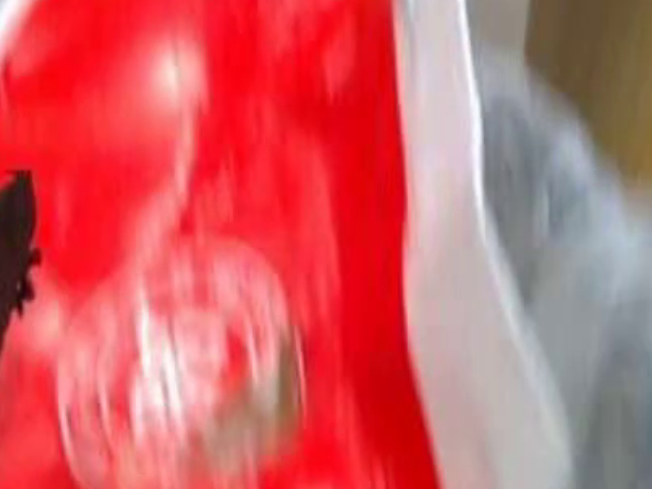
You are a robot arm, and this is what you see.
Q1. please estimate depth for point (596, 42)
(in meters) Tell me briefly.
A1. The depth is 0.550 m.

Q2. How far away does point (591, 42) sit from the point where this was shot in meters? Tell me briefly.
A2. Approximately 0.556 m.

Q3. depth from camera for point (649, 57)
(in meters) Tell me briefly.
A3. Close to 0.448 m.

